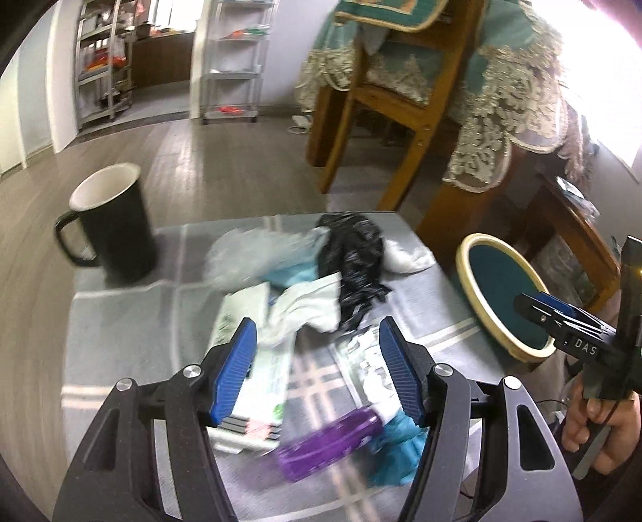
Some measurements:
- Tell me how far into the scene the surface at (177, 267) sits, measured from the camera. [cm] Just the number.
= 25.6
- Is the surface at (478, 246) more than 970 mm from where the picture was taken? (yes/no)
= no
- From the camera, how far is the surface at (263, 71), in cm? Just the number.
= 110.0
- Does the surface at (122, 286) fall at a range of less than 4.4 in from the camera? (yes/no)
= no
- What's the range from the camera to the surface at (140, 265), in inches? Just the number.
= 8.8
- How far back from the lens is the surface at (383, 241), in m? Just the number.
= 0.283
